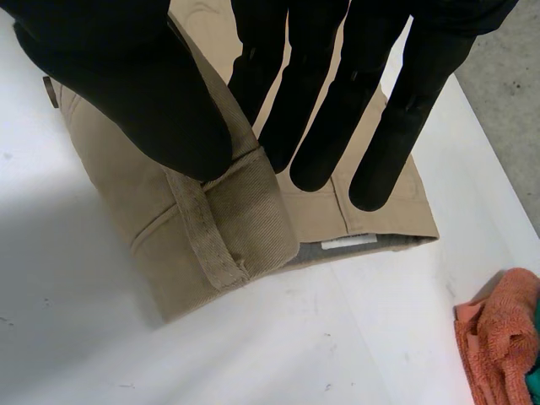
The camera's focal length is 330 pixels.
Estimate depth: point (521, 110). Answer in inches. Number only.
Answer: 23.1
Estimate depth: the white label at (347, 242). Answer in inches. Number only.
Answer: 11.5
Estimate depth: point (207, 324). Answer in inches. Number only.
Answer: 7.7
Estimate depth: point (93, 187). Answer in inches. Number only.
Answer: 7.2
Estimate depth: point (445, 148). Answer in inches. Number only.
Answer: 19.2
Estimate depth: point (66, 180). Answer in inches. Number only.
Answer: 7.0
